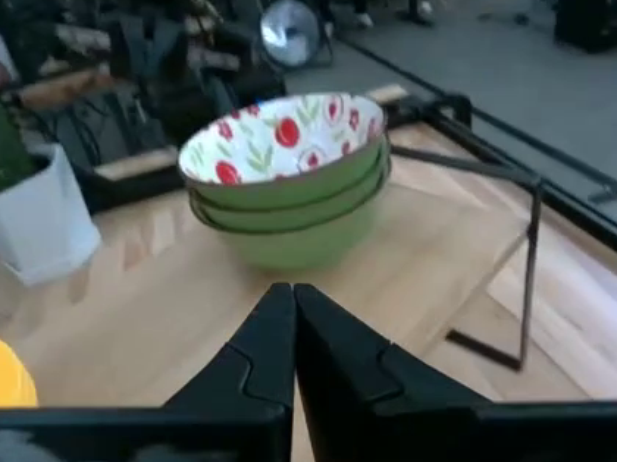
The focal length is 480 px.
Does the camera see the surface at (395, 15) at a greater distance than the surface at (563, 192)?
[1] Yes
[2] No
1
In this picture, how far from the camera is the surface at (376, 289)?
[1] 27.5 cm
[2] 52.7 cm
1
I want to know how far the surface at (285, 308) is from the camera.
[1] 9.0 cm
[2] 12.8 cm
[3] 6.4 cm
1
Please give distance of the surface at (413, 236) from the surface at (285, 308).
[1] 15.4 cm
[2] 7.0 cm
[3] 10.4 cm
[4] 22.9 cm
4
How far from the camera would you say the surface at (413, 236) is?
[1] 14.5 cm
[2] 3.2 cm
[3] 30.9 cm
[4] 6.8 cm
3
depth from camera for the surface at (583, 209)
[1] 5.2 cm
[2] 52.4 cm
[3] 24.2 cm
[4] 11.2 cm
2
